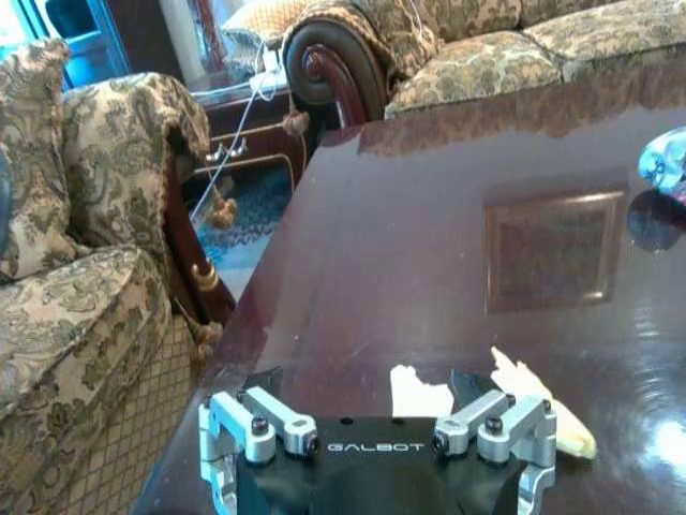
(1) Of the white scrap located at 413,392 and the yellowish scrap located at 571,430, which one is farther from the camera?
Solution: The white scrap is further.
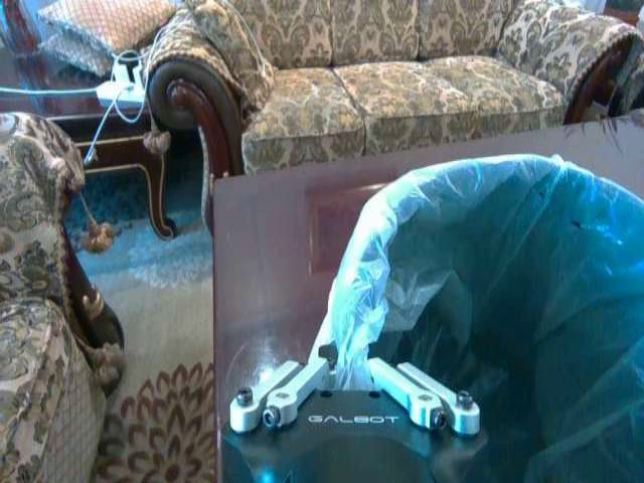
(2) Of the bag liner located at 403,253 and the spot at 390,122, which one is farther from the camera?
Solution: The spot at 390,122 is further.
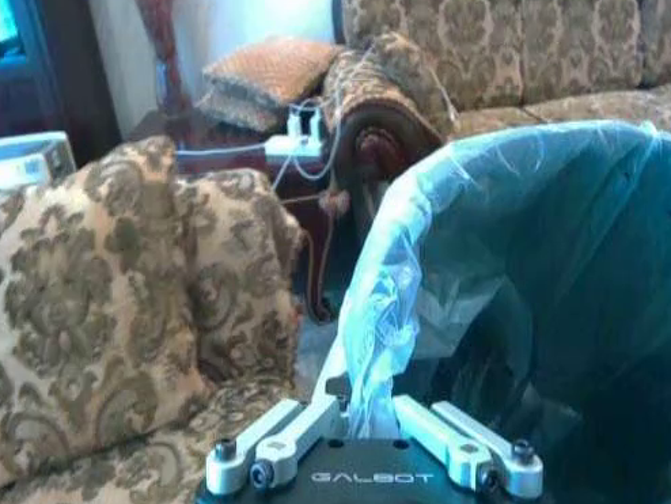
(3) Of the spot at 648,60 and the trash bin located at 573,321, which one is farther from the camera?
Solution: The spot at 648,60 is further.
